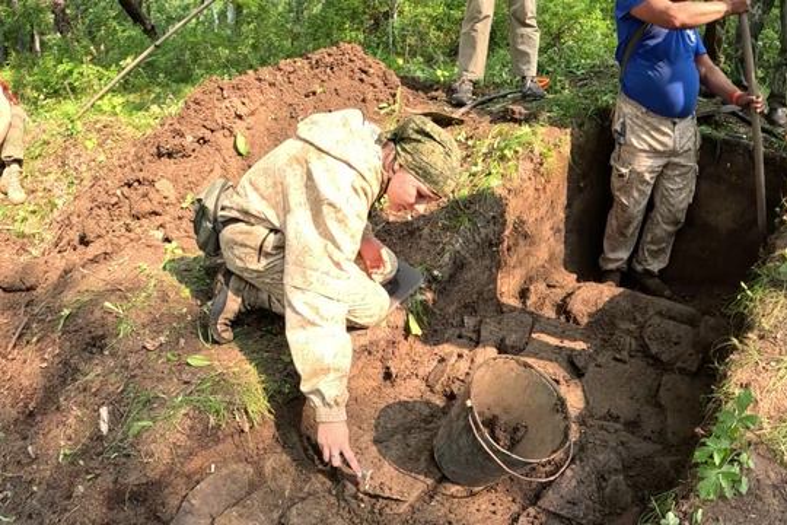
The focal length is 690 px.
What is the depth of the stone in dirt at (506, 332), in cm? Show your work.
Edges: (479, 332), (531, 332)
Real size ~ 33.0 cm
Apparent size = 531 - 479 = 52 px
Depth = focal length * real size / apparent size = 690 * 33.0 / 52 = 437.9 cm
